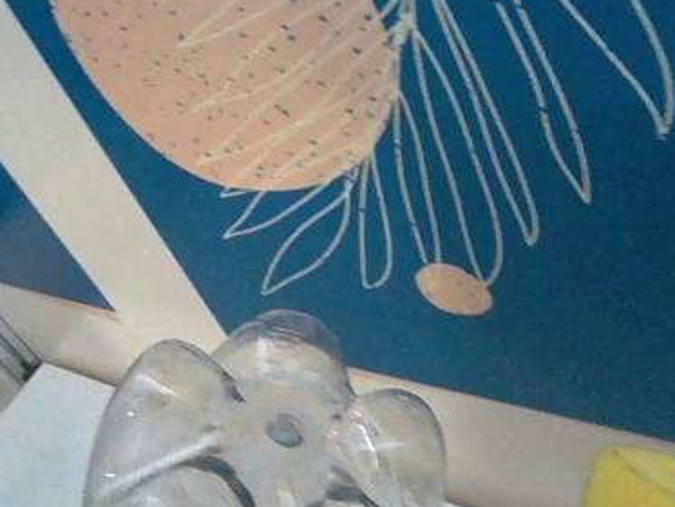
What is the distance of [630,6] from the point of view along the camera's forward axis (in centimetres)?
20.4

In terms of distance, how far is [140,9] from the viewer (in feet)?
0.952

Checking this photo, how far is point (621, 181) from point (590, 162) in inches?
0.48

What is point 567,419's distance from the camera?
373mm

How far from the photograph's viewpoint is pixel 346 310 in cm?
39.4

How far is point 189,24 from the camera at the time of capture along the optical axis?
0.284 m

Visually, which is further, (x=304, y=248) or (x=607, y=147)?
(x=304, y=248)

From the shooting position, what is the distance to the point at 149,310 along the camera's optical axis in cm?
52.6

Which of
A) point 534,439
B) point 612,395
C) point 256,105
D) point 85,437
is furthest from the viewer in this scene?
point 85,437

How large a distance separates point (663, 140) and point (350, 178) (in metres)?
0.123

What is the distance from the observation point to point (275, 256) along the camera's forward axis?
38.7 centimetres

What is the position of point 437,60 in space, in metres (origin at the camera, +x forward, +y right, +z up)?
(0.246, 0.033, 0.066)

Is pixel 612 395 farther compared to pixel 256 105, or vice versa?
pixel 612 395

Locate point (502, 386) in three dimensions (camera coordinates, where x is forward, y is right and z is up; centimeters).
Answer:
(37.8, 8.2, -6.7)

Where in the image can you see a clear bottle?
(265, 493)

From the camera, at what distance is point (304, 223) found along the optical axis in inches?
13.86

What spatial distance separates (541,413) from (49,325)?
48.2 centimetres

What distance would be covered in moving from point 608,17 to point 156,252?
31.7cm
